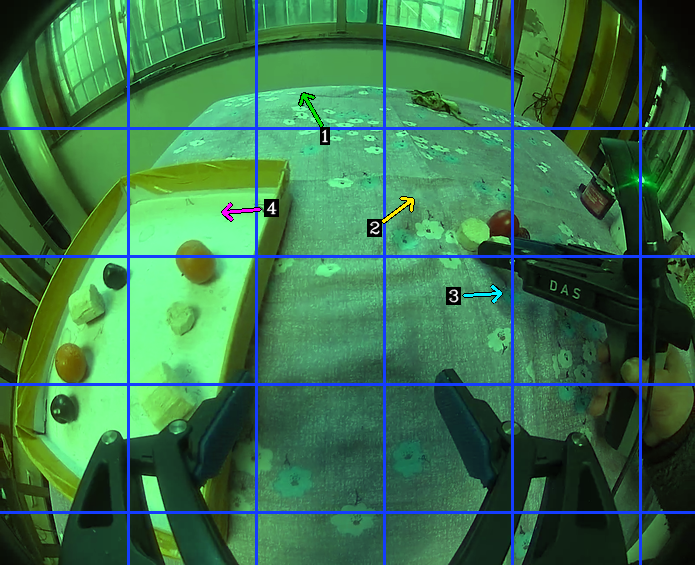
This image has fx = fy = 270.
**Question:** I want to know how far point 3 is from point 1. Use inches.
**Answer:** 21.0 inches

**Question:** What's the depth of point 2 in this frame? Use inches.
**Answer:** 9.8 inches

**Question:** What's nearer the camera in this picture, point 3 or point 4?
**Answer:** Point 3

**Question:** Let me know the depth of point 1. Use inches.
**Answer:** 17.1 inches

